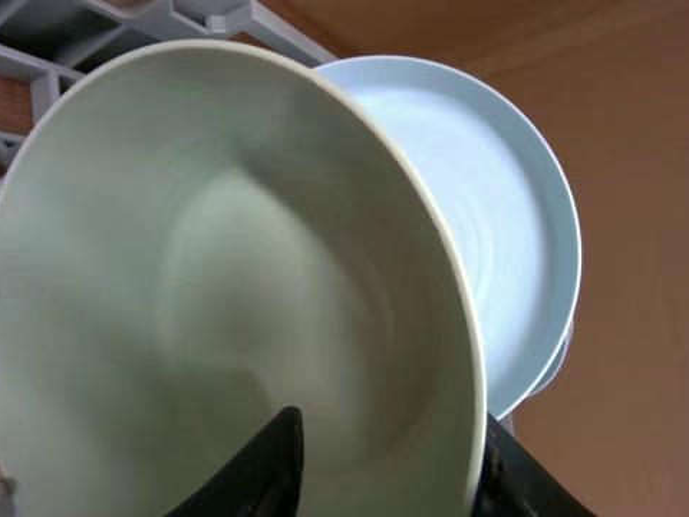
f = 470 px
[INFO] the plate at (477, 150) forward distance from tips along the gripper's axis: 15.0 cm
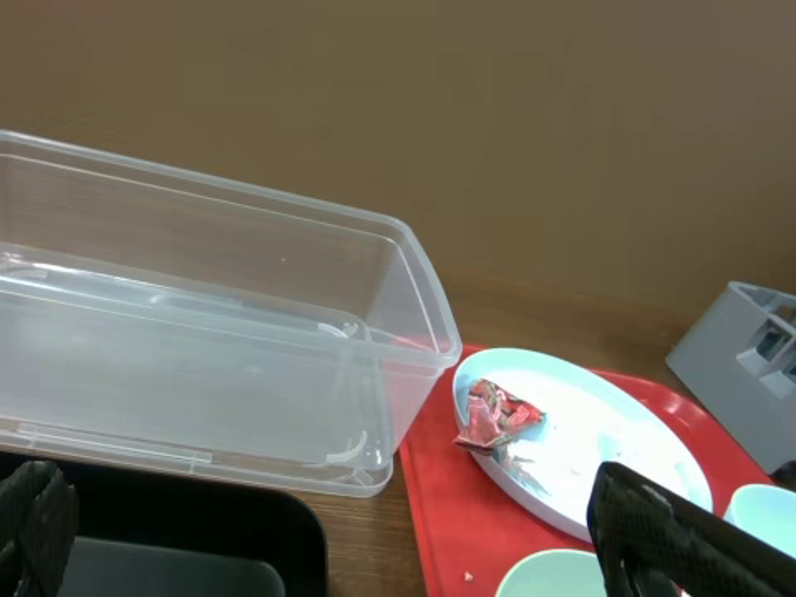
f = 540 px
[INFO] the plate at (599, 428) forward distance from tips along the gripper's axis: 25.9 cm
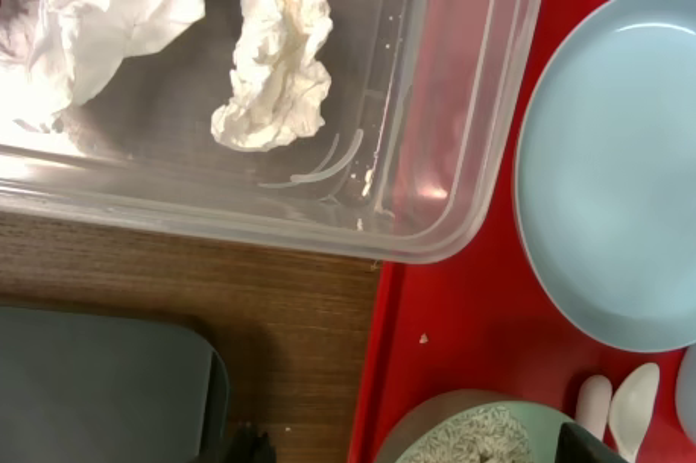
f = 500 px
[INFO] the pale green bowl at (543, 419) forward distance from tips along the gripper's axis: 11.3 cm
